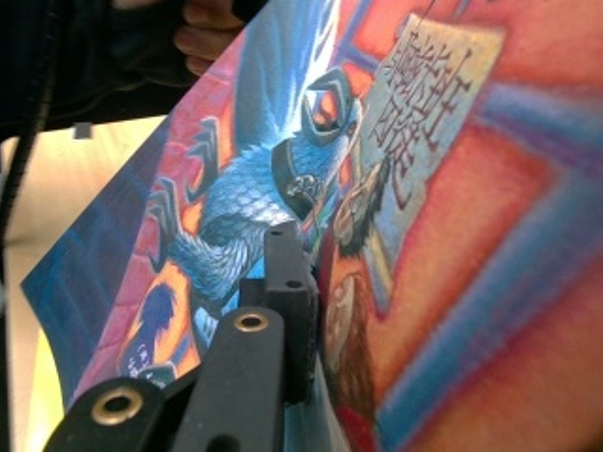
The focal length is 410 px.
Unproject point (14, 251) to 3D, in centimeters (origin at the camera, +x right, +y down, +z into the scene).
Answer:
(-23.4, 2.1, 31.5)

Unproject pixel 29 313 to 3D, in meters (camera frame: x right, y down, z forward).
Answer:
(-0.190, 0.061, 0.271)

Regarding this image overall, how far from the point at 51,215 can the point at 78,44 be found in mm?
187

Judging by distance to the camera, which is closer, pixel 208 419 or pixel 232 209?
pixel 208 419

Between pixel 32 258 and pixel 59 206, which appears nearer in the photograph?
pixel 32 258

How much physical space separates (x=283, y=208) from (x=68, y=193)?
35.0 cm

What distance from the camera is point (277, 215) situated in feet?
0.389

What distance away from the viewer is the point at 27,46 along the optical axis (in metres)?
0.250

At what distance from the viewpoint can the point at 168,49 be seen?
0.221m

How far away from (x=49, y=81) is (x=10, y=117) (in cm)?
6.8

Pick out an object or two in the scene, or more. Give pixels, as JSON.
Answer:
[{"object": "cover", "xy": [458, 189]}]

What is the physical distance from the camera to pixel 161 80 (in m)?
0.245

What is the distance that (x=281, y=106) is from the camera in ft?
0.424

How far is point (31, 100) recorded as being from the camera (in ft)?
0.820

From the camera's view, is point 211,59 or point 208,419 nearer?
point 208,419

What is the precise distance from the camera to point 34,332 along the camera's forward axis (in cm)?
26.0

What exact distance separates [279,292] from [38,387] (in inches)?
9.06

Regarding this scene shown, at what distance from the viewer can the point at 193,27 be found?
0.209 m
